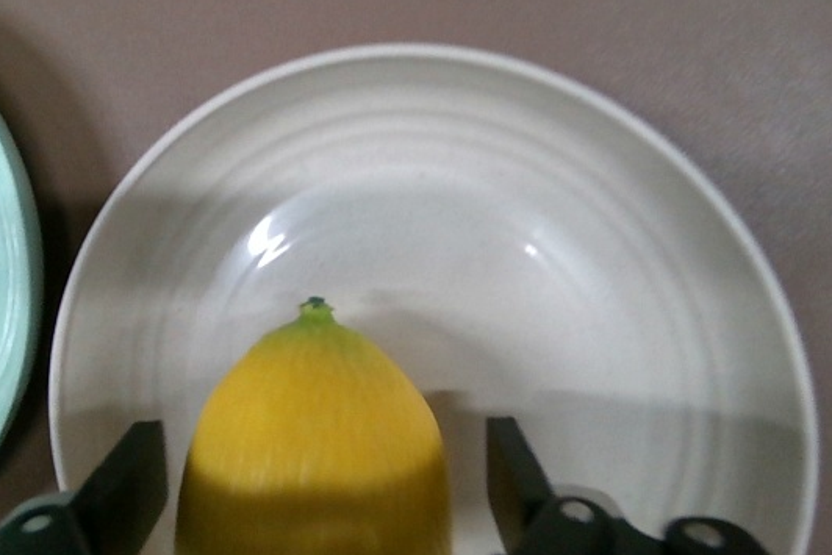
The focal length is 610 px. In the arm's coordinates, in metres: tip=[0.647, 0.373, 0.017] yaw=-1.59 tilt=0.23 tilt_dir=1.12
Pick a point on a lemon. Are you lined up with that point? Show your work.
Lemon: at (318, 446)
Spot straight below the gripper: (326, 432)
Error right in the image ≈ 0.009 m
Error up in the image ≈ 0.012 m, ignoring height (the point only appears below the landing spot because of the viewpoint)
Image right, in the arm's axes = (cos(yaw), sin(yaw)) = (cos(-1.59), sin(-1.59)) = (-0.019, -1.000)
Image up, in the arm's axes = (-sin(yaw), cos(yaw)) = (1.000, -0.019)
Move = error right × image right + error up × image up = 0.009 × (-0.019, -1.000) + 0.012 × (1.000, -0.019) = (0.012, -0.009) m
Target = tip + move = (0.647, 0.373) + (0.012, -0.009) = (0.659, 0.364) m
Distance to move = √(0.012² + (-0.009)²) = 0.015 m
Lined up (within 0.02 m)? 0.015 < 0.02, so yes
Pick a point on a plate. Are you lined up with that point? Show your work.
Plate: at (488, 194)
Spot straight below the gripper: (326, 432)
Error right in the image ≈ 0.044 m
Error up in the image ≈ 0.064 m
Image right, in the arm's axes = (cos(yaw), sin(yaw)) = (cos(-1.59), sin(-1.59)) = (-0.019, -1.000)
Image up, in the arm's axes = (-sin(yaw), cos(yaw)) = (1.000, -0.019)
Move = error right × image right + error up × image up = 0.044 × (-0.019, -1.000) + 0.064 × (1.000, -0.019) = (0.063, -0.045) m
Target = tip + move = (0.647, 0.373) + (0.063, -0.045) = (0.710, 0.328) m
Distance to move = √(0.063² + (-0.045)²) = 0.077 m
Lined up (within 0.02 m)? 0.077 ≥ 0.02, so no
